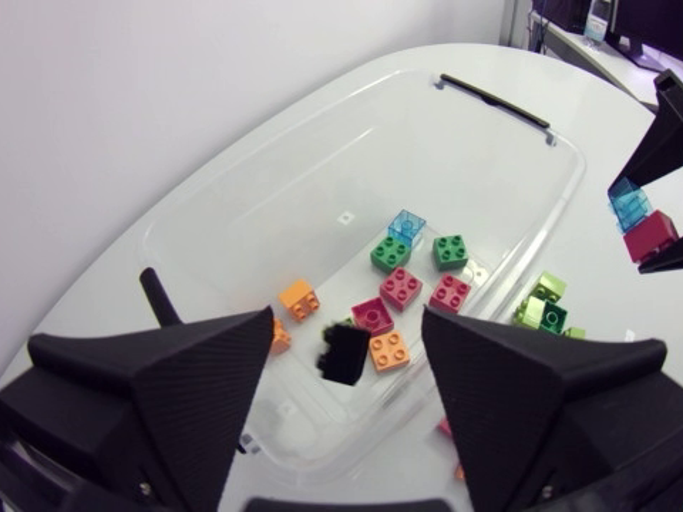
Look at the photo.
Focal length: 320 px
<question>Report the depth value at the black clip handle located at (493,101).
1. 6.1 centimeters
2. 21.9 centimeters
3. 11.5 centimeters</question>
<answer>2.</answer>
<question>Which one is more in the foreground, pixel (275,108) or pixel (407,155)?
1. pixel (407,155)
2. pixel (275,108)</question>
<answer>1.</answer>
<question>Pixel (147,123) and pixel (457,22): which is further from the camera?
1. pixel (147,123)
2. pixel (457,22)</question>
<answer>2.</answer>
<question>What's the distance from my viewpoint to pixel (225,40)?
1. 19.6 centimeters
2. 39.2 centimeters</question>
<answer>2.</answer>
